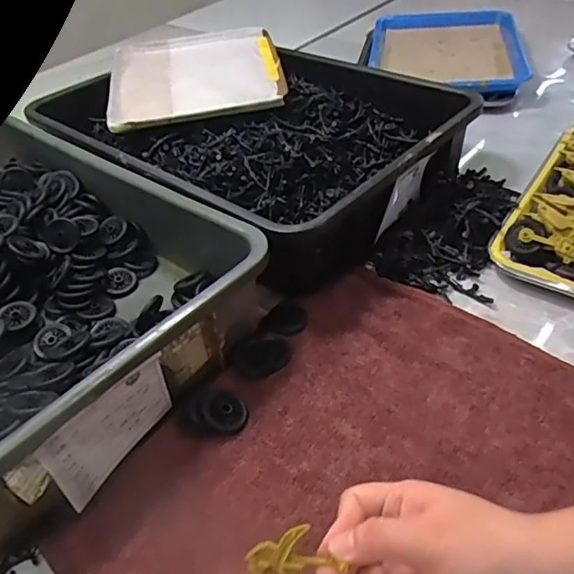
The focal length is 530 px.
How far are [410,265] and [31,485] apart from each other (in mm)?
379

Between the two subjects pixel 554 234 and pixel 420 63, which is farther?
pixel 420 63

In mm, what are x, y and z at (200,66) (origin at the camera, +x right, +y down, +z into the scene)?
(-125, -317, 765)

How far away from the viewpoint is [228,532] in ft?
1.225

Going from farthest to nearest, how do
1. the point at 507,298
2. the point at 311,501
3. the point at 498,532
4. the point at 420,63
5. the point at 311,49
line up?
the point at 311,49
the point at 420,63
the point at 507,298
the point at 311,501
the point at 498,532

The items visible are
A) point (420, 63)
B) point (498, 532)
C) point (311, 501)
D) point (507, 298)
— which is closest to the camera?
point (498, 532)

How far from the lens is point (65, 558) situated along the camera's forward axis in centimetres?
36.8

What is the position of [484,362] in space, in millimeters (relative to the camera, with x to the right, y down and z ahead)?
(173, 66, 466)

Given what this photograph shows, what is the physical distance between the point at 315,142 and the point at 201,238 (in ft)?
0.797

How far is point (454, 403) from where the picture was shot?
43.9 centimetres

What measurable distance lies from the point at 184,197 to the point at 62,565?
325 mm

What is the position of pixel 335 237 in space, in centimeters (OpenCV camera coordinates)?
(4.5, -4.7, 49.6)

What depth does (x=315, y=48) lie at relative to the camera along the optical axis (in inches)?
45.50

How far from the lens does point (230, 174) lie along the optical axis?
2.102ft

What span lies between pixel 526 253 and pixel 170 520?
1.403ft

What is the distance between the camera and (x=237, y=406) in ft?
1.447

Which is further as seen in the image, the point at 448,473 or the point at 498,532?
the point at 448,473

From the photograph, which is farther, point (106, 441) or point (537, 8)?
point (537, 8)

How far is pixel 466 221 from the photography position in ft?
1.871

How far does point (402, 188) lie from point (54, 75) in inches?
37.02

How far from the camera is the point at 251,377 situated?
1.536ft

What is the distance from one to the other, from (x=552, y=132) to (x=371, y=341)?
49.1cm

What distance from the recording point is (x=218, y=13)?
1.955 meters
